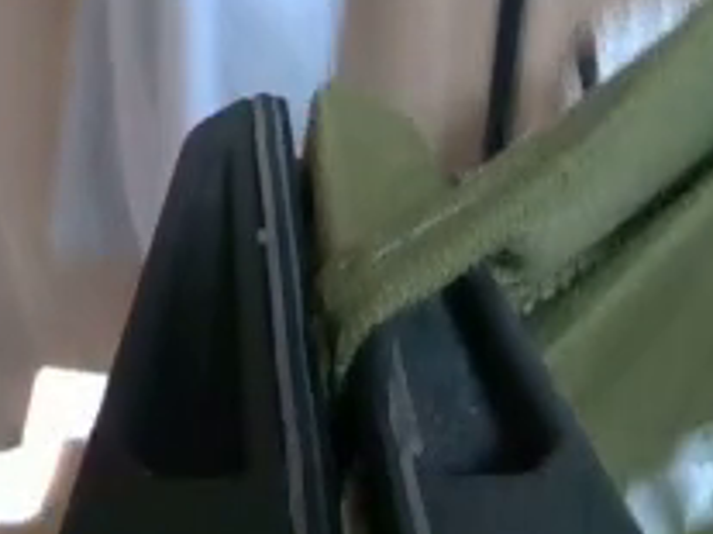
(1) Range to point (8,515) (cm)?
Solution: About 117.4 centimeters.
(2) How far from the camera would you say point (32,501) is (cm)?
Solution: 119.0 centimeters.
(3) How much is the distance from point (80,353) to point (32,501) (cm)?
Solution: About 16.5 centimeters.
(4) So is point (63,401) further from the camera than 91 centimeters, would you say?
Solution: Yes
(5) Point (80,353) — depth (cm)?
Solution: 119.8 centimeters, roughly.
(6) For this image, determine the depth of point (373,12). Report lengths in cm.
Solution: Roughly 114.1 centimeters from the viewpoint.
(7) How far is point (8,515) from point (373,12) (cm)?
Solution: Straight line: 64.9 centimeters.
